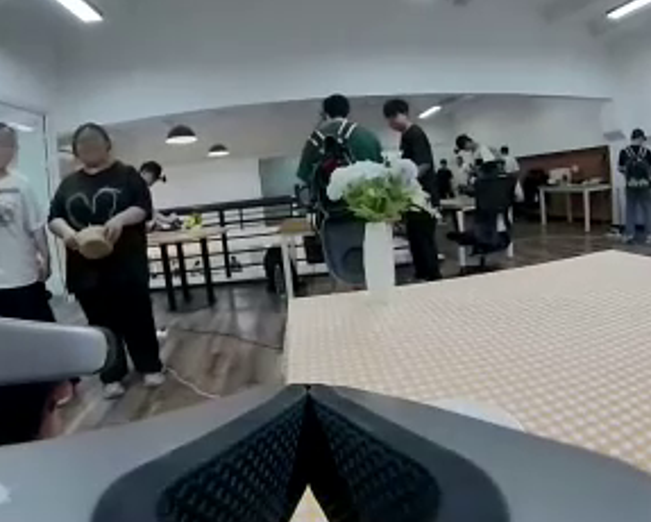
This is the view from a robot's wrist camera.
How far do you reckon point 599,302 is from point 590,228? [cm] 552
Depth ordering question: point 540,69 in front of point 482,382 relative to the camera? True or false? false
Which of point 599,302 and point 441,32 is at the greater distance from the camera? point 441,32
Estimate how far from the lens point 425,10 is. [cm] 359
Which is further off, point 28,219 or point 590,228? point 590,228
